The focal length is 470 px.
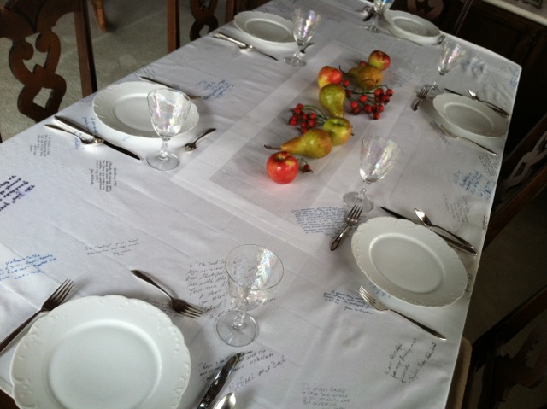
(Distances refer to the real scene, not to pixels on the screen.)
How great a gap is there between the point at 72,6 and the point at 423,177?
2.90ft

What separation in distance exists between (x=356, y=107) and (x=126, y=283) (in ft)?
2.46

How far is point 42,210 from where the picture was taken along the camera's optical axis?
2.38 feet

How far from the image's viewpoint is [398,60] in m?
1.50

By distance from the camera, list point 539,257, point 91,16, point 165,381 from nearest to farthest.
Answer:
1. point 165,381
2. point 539,257
3. point 91,16

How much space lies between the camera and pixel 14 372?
506 mm

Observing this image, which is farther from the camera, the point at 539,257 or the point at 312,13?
the point at 539,257

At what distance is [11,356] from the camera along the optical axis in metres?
0.54

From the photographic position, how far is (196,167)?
2.92 feet

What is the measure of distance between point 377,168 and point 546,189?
73.9 inches

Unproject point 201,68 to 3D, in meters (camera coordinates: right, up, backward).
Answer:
(-0.18, 0.34, -1.16)

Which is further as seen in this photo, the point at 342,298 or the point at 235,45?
the point at 235,45

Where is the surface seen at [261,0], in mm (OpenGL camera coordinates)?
(-70, 1238, -2820)

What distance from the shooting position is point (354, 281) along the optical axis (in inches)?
30.0

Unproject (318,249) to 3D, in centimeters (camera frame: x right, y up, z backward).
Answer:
(8, -8, -80)

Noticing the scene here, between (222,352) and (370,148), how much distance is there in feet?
1.56

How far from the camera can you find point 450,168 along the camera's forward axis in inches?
42.6

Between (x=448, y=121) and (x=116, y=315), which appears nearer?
(x=116, y=315)

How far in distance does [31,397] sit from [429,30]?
171 centimetres

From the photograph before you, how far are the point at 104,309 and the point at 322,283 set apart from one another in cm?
33

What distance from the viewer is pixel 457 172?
42.4 inches

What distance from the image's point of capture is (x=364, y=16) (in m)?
1.71

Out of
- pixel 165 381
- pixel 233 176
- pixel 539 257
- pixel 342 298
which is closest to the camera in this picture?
pixel 165 381
